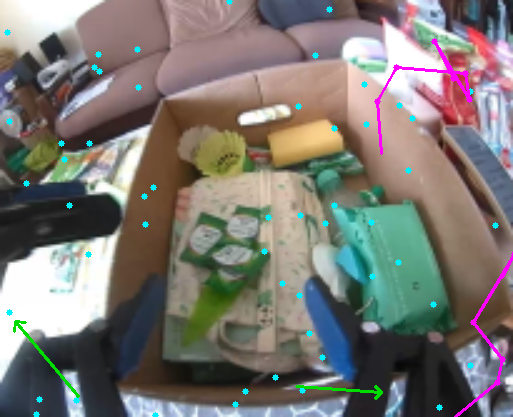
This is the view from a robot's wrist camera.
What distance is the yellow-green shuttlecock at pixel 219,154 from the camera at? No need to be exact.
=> 0.31 metres.
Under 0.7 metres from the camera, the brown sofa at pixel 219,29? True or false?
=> False.
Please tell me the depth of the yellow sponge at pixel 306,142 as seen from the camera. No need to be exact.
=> 0.32 metres.
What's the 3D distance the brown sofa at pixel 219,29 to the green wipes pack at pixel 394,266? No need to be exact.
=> 1.40 metres.
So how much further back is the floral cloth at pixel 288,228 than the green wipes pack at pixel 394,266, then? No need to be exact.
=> 0.07 metres.
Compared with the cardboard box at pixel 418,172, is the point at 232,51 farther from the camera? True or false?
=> True.
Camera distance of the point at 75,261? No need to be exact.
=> 0.33 metres.
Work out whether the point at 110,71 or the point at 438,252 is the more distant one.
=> The point at 110,71.
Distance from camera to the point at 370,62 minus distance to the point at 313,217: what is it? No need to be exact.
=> 0.15 metres.
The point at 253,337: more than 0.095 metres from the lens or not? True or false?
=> True.
